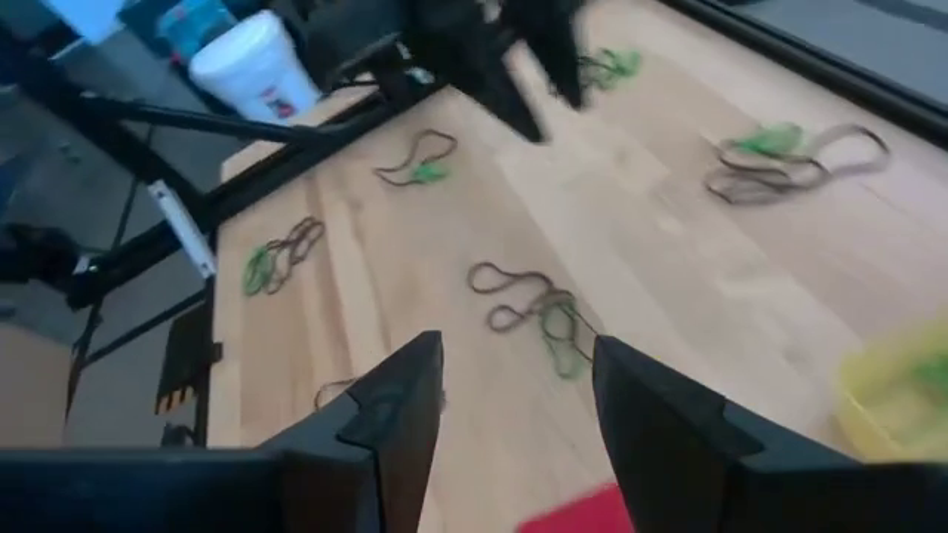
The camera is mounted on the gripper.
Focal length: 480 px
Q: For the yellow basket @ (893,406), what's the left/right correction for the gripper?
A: 25 cm to the right
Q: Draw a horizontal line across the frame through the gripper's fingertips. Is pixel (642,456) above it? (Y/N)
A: N
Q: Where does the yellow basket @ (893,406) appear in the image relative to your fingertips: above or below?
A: below
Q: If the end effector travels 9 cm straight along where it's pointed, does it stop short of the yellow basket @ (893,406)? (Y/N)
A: Y
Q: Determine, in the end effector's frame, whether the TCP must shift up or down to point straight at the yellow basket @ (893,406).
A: down
